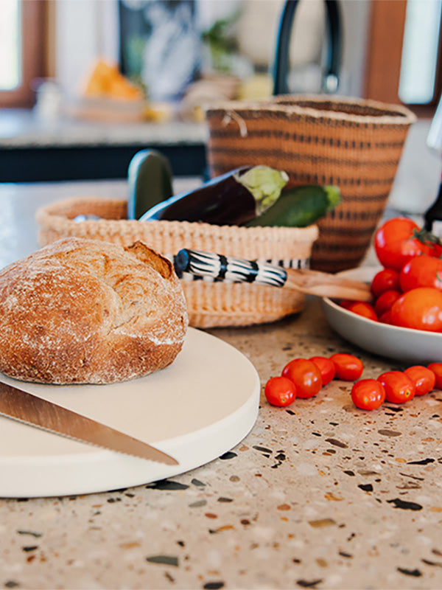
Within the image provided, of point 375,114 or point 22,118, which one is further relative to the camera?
point 22,118

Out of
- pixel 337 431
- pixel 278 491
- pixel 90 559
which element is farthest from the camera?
pixel 337 431

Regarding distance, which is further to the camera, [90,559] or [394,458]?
[394,458]

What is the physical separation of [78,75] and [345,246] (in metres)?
3.12

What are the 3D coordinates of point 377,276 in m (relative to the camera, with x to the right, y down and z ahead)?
(0.21, -0.02, 0.89)

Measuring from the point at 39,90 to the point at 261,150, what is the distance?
2953 millimetres

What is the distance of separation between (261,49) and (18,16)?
54.3 inches

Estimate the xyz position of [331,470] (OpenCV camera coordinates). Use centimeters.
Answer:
(9, 15, 55)

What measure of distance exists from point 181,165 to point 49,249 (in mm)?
2349

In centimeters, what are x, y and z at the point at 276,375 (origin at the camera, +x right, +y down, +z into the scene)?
(6, 9, 76)

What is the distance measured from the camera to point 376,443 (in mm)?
603

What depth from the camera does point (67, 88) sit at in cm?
384

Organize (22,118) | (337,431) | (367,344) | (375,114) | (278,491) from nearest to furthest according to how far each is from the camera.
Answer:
(278,491) < (337,431) < (367,344) < (375,114) < (22,118)

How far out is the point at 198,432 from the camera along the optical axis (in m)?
0.54

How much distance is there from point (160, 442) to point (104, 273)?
0.21 metres

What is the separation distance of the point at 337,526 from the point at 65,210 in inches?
27.9

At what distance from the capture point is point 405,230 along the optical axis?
91 cm

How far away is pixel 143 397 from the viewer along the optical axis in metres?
0.60

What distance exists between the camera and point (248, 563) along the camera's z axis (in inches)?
16.9

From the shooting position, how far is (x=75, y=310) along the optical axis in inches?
23.8

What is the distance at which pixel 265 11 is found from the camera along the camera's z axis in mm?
3754

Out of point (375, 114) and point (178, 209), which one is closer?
point (178, 209)

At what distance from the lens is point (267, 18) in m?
3.77
